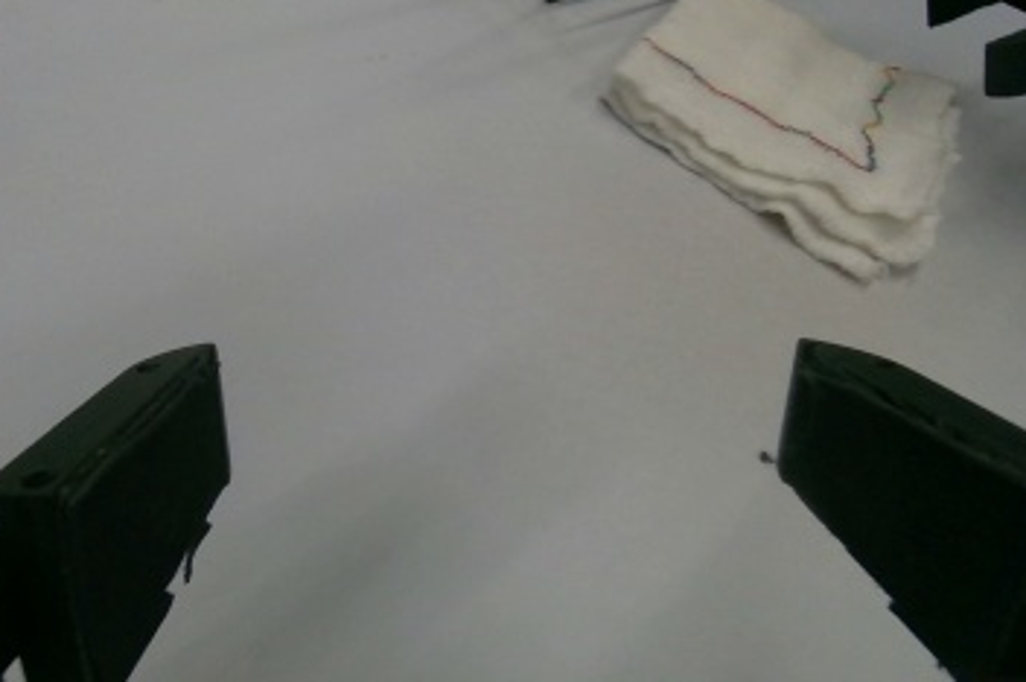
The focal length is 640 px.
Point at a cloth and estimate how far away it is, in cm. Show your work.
Position in the image: (791, 120)
Edge pixels: (634, 48), (937, 199)
Apparent span = √((937 - 634)² + (199 - 48)²) = 339 px
True span ≈ 14.2 cm
Distance = focal length × true span / apparent span = 640 × 14.2 / 339 = 26.8 cm
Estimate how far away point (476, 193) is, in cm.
23.3
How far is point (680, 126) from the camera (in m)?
0.262
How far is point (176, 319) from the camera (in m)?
0.182
